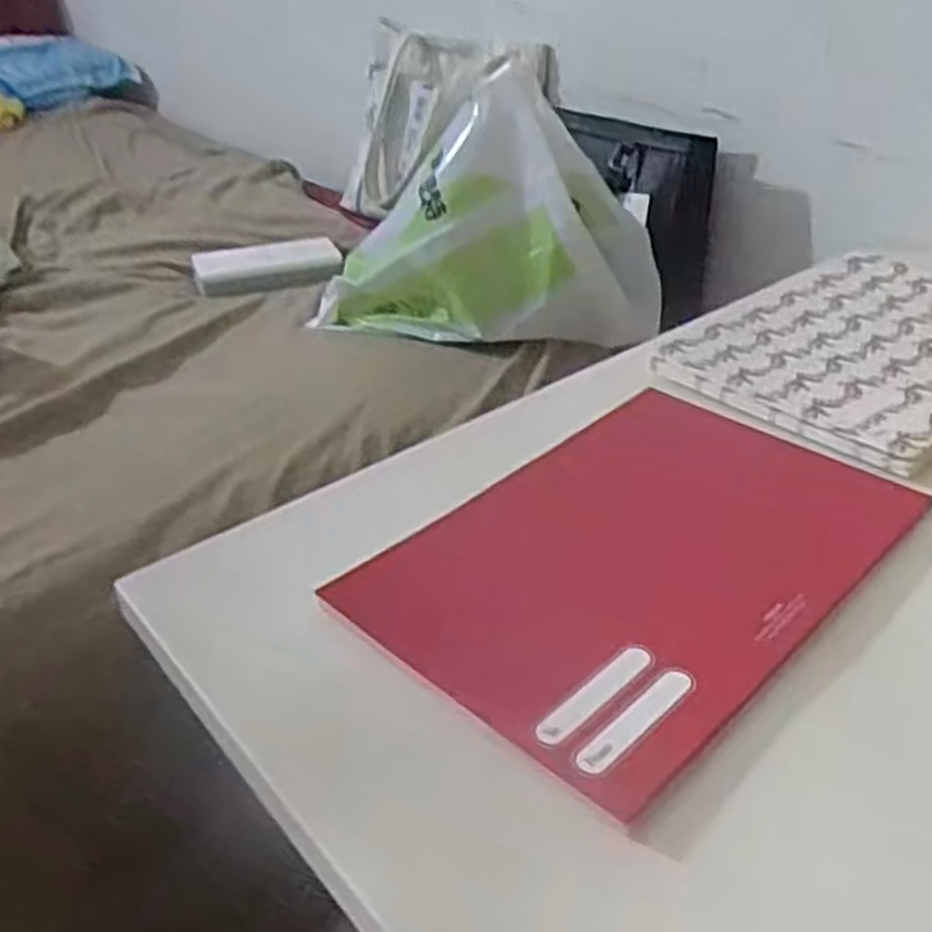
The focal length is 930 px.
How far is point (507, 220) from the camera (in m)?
0.799
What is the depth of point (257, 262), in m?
1.055
